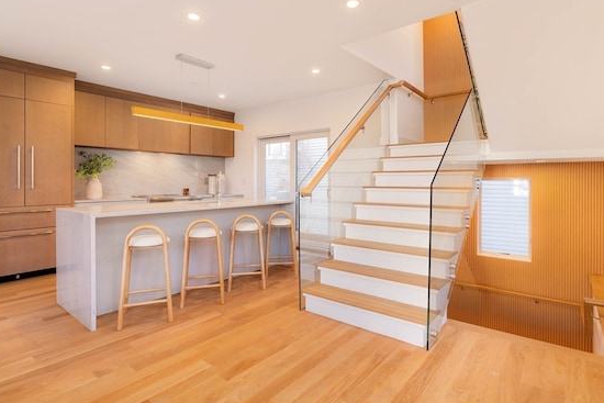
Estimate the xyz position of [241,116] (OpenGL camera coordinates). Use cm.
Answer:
(-129, 180, -678)

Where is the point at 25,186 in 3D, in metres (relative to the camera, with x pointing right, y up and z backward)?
(-3.43, 0.20, -4.02)

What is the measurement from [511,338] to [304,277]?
179 centimetres

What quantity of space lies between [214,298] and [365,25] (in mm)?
3162

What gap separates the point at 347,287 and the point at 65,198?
390 cm

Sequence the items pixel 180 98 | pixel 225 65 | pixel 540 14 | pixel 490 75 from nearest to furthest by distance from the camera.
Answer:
1. pixel 540 14
2. pixel 490 75
3. pixel 225 65
4. pixel 180 98

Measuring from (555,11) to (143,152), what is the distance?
19.3 ft

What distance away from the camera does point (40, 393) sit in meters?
1.91

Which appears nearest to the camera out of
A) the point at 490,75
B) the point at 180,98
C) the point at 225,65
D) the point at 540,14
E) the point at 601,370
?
the point at 601,370

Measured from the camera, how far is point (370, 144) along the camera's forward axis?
4.39 metres

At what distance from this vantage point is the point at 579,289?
4656 mm

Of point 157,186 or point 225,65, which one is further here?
point 157,186

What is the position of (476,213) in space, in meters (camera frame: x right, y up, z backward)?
(2.94, -0.20, -5.47)

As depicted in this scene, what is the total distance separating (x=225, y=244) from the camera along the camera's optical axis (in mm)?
4009

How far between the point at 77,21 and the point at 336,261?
11.3 ft

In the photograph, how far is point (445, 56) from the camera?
18.0 ft

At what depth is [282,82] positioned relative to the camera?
4.90 m

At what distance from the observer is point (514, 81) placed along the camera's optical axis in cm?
309

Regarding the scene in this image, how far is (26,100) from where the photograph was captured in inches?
157

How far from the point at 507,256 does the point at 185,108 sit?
6.19m

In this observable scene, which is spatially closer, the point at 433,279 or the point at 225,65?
the point at 433,279

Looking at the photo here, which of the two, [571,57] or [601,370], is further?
[571,57]

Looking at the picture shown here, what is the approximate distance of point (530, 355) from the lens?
7.51ft
